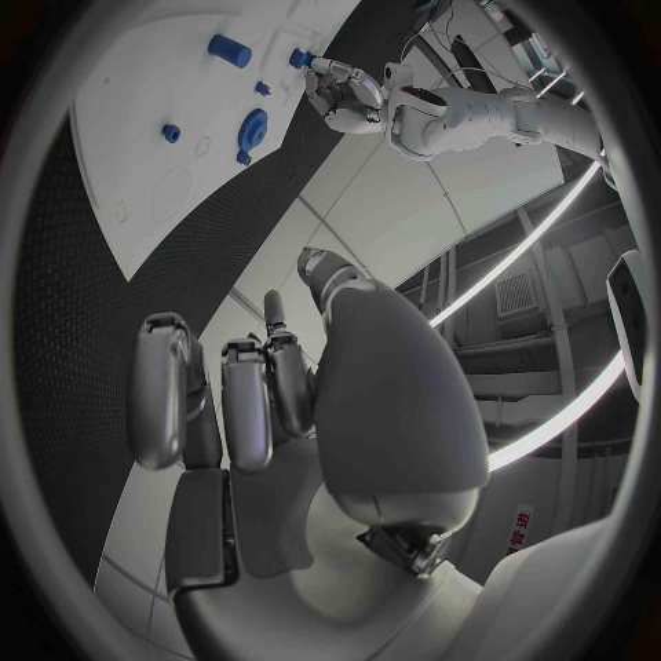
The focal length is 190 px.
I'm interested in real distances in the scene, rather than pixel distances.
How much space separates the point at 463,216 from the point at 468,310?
252.4 cm

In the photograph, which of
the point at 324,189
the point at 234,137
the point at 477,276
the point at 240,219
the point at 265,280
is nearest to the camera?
the point at 234,137

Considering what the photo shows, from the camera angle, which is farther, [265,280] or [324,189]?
[265,280]

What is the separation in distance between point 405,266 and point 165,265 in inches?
68.05

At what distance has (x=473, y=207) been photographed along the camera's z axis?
1175 millimetres

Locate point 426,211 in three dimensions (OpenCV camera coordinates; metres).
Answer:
(0.859, -0.810, 1.323)

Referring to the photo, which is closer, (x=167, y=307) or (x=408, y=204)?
(x=167, y=307)

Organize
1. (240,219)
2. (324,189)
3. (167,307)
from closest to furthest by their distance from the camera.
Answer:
(167,307) < (240,219) < (324,189)

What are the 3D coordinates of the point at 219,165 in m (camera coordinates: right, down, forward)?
(-0.166, -0.204, 0.216)

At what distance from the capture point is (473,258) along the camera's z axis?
3.120 m

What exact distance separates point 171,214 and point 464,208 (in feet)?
6.211

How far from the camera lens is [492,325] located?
2.385 meters

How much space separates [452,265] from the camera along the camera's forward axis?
108.98 inches

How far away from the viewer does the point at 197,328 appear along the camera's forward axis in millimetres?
621

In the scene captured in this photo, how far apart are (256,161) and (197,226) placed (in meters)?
0.175

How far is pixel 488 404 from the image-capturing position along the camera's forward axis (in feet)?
5.375

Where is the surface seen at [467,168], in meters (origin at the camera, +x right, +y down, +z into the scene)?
(1.155, -1.050, 1.019)

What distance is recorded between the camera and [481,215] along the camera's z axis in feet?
3.891

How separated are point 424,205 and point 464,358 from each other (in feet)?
7.203

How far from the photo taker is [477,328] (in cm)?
286.7

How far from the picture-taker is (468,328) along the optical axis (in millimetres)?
3074

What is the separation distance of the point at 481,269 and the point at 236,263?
433.2 centimetres

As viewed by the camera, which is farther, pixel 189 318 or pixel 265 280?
pixel 265 280
